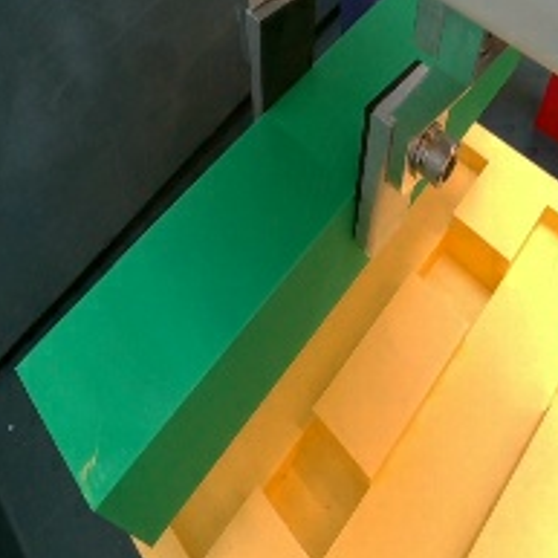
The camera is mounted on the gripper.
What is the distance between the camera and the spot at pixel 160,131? 31.4 cm
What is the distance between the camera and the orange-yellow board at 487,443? 19.0 cm
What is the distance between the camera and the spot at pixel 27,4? 27.6 cm
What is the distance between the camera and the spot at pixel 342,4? 30.6 cm
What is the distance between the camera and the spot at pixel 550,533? 16.6 cm
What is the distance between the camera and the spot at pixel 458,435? 19.3 cm
